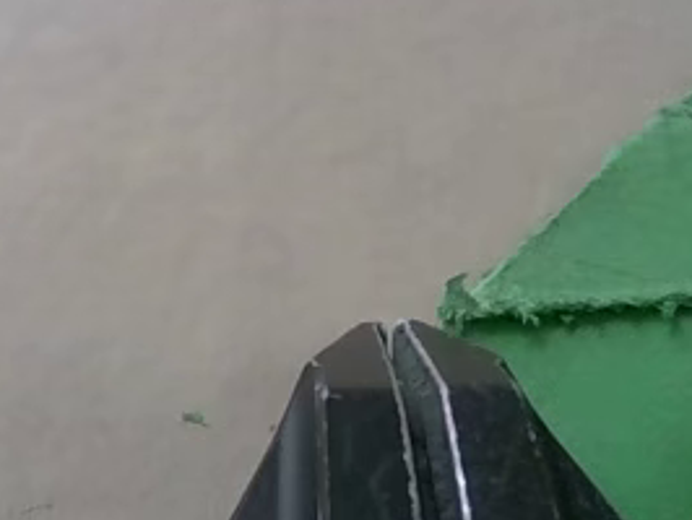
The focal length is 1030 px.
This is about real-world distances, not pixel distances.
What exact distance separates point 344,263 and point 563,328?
0.02 m

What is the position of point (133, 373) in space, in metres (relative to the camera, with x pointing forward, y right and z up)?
(0.102, -0.021, -0.011)

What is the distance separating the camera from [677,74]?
13.0cm

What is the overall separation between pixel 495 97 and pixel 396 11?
0.02 m

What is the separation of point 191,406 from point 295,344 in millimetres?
13

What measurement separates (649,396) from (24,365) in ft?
0.21

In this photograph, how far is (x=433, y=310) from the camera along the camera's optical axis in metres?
0.11

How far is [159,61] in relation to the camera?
12.6cm

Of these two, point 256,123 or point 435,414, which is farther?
point 256,123

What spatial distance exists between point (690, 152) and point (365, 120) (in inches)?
1.51

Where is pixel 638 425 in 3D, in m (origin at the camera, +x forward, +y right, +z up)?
(0.102, 0.029, -0.016)

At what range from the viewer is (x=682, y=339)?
108 millimetres

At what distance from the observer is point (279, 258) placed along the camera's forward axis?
111 mm

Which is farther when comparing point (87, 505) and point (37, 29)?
point (37, 29)

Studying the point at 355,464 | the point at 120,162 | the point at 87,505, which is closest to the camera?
the point at 355,464

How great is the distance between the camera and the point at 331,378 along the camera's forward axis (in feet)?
0.28

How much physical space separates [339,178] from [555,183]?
0.03m

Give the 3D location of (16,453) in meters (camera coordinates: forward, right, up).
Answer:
(0.096, -0.031, -0.018)

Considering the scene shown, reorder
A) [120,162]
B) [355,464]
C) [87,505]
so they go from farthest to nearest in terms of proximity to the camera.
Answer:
[120,162] → [87,505] → [355,464]

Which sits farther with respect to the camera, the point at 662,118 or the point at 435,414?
the point at 662,118

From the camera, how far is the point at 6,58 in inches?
4.89

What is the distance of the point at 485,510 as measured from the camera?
6.7cm

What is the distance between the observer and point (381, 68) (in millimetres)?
128
